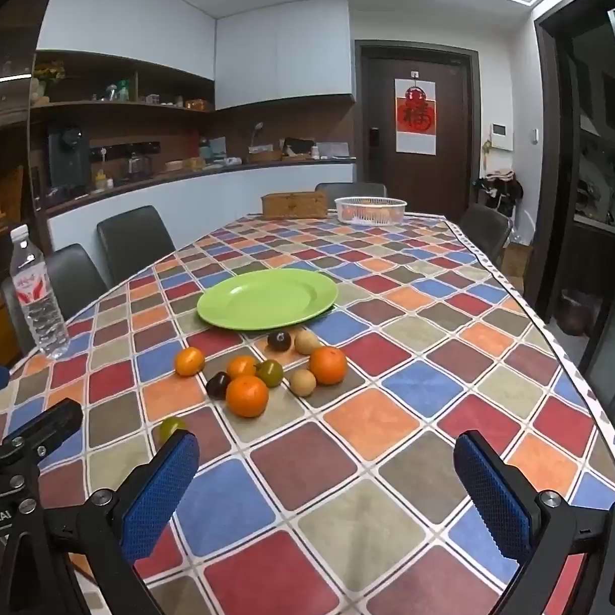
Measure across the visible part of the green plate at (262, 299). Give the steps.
Actual span ≈ 21.7 cm
Opposite edges: (197, 307), (337, 291)
Span in the image = √((337 − 197)² + (307 − 291)²) = 141 px
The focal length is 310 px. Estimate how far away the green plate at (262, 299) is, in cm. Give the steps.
Distance = focal length × actual span / span in the image = 310 × 21.7 / 141 = 47.7 cm
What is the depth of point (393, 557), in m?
0.165
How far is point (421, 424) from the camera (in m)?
0.269
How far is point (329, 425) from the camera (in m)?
0.273
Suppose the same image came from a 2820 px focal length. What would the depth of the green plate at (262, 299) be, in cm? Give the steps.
Distance = focal length × actual span / span in the image = 2820 × 21.7 / 141 = 434.0 cm
